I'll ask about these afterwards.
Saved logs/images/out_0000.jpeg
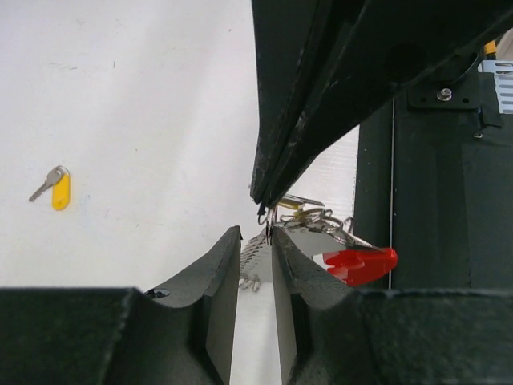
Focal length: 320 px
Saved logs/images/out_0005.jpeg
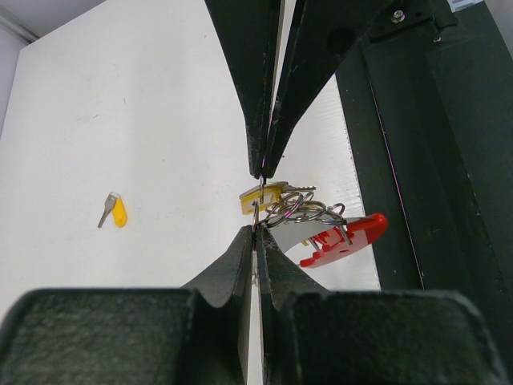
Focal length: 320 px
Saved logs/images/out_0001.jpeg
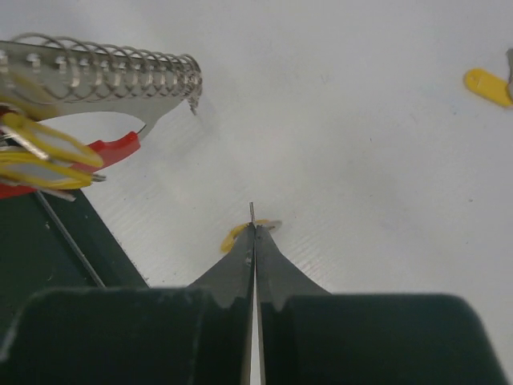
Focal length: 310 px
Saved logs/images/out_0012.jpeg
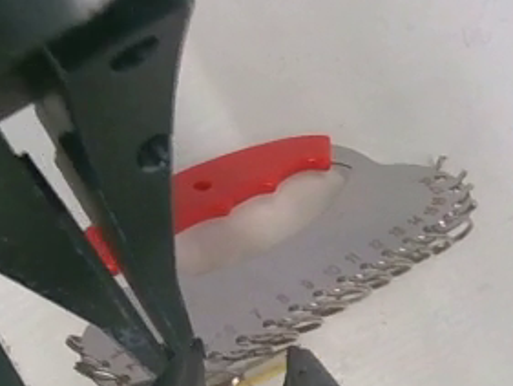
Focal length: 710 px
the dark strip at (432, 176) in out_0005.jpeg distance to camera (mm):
305
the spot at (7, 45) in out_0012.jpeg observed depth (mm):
88
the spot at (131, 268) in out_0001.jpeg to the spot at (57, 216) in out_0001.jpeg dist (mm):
78
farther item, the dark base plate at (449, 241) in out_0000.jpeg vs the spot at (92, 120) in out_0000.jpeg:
spot at (92, 120) in out_0000.jpeg
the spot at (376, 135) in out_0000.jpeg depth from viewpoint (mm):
336
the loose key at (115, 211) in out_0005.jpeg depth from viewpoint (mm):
465
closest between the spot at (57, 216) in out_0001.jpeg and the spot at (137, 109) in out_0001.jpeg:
spot at (137, 109) in out_0001.jpeg
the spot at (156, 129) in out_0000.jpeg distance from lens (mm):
390
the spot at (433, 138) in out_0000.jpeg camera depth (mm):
319
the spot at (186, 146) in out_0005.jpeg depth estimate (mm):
448
